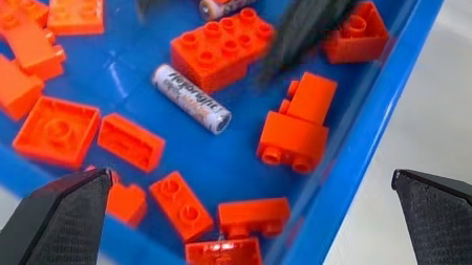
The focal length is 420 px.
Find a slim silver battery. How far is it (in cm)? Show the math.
Position in the image: (168, 80)
Edges: (155, 70), (226, 126)
Apparent size = √((226 - 155)² + (126 - 70)²) = 90 px
Real size ≈ 4.8 cm
Distance = focal length × real size / apparent size = 420 × 4.8 / 90 = 22.4 cm
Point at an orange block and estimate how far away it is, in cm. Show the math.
Position in the image: (177, 200)
Edges: (161, 179), (200, 233)
Apparent size = √((200 - 161)² + (233 - 179)²) = 67 px
Real size ≈ 2.9 cm
Distance = focal length × real size / apparent size = 420 × 2.9 / 67 = 18.2 cm
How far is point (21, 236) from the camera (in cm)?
6.6
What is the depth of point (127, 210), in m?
0.172
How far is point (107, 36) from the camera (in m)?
0.239
